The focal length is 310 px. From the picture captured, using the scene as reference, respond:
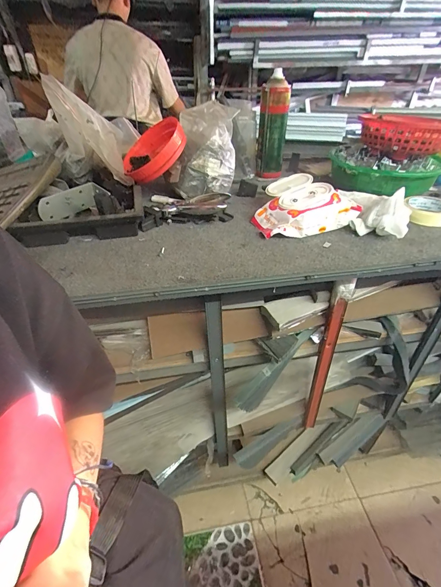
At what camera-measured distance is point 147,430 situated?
2.523 feet

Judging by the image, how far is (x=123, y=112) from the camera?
1.318 metres

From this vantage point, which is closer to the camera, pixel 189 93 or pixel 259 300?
pixel 259 300

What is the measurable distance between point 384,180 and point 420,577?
46.02 inches

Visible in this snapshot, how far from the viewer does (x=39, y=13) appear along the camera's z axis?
1.471 metres

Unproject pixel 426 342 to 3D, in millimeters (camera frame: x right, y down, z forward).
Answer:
(469, 111, 707)

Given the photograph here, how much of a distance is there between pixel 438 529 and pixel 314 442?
493 millimetres

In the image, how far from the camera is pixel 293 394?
31.39 inches

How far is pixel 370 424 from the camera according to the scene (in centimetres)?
101.1

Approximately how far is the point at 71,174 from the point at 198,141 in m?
0.241

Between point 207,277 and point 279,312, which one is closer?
point 207,277

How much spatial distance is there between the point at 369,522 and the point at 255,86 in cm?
200.0

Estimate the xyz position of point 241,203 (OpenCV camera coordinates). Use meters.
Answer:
(0.045, -0.191, 0.656)

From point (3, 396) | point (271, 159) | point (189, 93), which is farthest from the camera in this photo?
point (189, 93)

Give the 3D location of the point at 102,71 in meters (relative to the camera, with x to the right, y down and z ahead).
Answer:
(-0.462, -0.874, 1.221)

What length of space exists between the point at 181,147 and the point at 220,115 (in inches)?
3.82

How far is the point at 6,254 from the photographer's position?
0.694 ft

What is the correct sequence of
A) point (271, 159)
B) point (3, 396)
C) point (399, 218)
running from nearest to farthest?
point (3, 396)
point (399, 218)
point (271, 159)

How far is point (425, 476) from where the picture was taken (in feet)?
3.821

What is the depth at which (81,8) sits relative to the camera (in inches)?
55.85

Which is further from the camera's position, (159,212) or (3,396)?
(159,212)

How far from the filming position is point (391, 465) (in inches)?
46.63

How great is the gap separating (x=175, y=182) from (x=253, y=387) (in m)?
0.436
